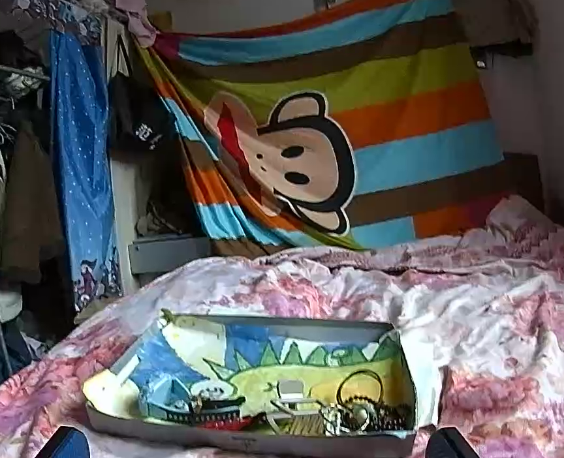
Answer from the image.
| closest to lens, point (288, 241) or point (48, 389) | point (48, 389) |
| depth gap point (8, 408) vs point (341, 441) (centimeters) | 8.2 |
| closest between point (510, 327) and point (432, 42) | point (510, 327) |
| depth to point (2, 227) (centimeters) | 98.8 |
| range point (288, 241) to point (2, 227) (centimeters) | 106.4 |
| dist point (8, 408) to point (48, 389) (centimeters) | 6.9 |
